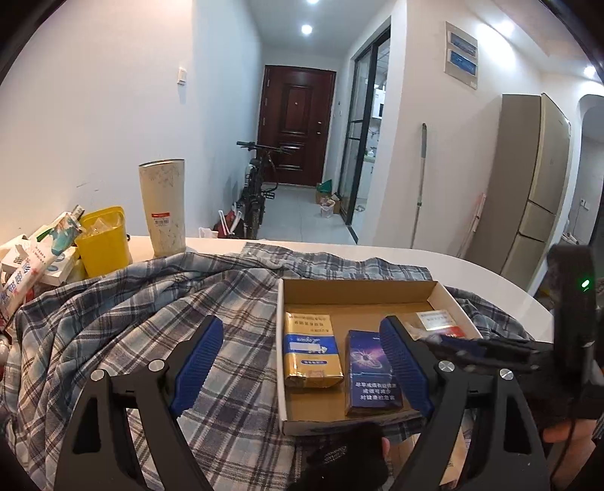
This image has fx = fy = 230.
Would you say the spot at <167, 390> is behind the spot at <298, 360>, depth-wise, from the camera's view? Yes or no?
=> No.
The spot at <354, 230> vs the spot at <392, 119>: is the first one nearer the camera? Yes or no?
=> No.
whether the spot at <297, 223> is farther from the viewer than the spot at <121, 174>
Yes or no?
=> Yes.
